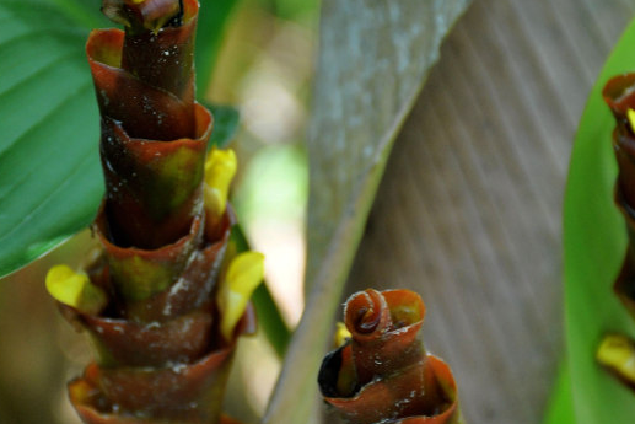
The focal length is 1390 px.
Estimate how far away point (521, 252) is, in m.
0.40
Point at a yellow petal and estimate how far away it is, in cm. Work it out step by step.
Pixel: (238, 289)
Endpoints: (221, 334), (253, 252)
Apparent span = √((253 − 221)² + (334 − 252)²) = 88 px
True span ≈ 2.0 cm
Distance from the camera = focal length × true span ÷ apparent span = 1390 × 2.0 ÷ 88 = 31.6 cm
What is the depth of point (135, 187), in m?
0.28
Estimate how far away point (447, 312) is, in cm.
41.2
